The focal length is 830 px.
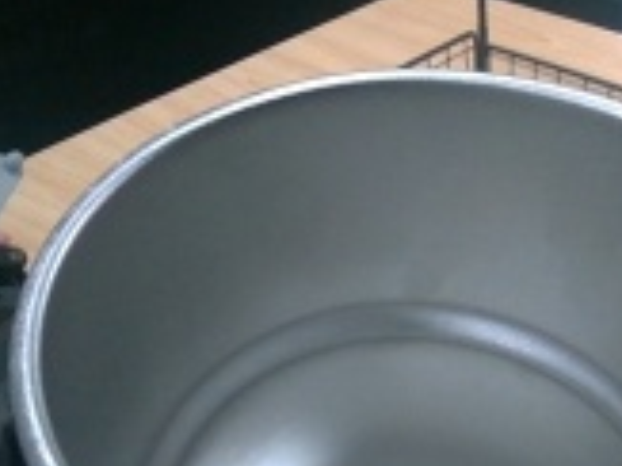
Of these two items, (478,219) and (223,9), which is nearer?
(478,219)

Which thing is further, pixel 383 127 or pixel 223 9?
pixel 223 9

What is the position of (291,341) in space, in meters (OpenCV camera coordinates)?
(-0.003, 0.016, 0.122)

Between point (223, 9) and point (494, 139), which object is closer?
point (494, 139)

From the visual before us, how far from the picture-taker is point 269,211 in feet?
0.354

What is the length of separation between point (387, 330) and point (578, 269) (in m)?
0.031

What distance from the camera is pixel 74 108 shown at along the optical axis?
51.92 inches

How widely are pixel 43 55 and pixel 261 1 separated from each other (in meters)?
0.408

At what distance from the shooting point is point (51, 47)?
1.258 m

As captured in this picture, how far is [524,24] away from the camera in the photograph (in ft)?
1.945

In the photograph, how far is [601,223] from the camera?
4.13 inches

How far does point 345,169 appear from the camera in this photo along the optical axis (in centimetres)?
11.0

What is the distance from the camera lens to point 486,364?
126 millimetres

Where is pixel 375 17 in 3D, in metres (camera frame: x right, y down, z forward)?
(0.050, -0.161, 0.634)

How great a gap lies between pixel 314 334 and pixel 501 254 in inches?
1.18

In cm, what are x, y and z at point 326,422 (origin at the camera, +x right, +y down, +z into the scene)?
(0.3, 3.0, 12.9)

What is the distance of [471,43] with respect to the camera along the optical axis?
1.887ft

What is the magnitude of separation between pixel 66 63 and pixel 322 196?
1250mm

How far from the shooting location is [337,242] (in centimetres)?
11.8

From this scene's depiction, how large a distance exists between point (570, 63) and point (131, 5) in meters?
0.926

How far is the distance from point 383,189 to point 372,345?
1.07 inches
